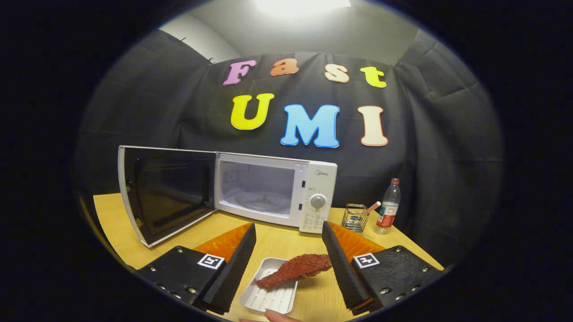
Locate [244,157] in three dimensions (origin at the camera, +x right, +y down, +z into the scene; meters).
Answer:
(-0.133, -0.030, 0.406)

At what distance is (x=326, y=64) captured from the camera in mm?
840

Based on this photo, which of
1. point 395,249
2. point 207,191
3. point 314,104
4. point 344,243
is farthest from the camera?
point 314,104

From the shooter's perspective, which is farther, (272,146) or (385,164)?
(272,146)

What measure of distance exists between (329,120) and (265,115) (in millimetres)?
391

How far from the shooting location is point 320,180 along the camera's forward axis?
0.359m

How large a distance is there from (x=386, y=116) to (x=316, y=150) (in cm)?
50.5

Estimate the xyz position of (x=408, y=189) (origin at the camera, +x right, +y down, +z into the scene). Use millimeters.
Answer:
(633, 142, 595)

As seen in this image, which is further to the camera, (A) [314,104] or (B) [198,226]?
(A) [314,104]

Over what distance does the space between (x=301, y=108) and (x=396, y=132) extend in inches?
23.14

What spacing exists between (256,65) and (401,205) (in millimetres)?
1538

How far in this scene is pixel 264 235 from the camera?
0.343 metres

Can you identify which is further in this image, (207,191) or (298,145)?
(298,145)

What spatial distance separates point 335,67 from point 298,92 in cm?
42.0

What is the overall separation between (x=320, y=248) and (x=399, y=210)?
0.612 metres

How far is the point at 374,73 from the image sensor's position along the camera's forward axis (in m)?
0.775

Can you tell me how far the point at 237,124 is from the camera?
0.868m

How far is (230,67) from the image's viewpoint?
0.930 meters

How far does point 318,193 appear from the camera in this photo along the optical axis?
1.178 feet

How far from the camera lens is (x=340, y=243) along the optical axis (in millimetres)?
96

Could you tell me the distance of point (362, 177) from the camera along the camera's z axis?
695 millimetres

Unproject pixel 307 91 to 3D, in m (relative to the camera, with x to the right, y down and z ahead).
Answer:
(0.109, -0.561, 0.831)

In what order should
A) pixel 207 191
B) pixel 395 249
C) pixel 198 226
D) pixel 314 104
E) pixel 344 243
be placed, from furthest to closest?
1. pixel 314 104
2. pixel 207 191
3. pixel 198 226
4. pixel 344 243
5. pixel 395 249
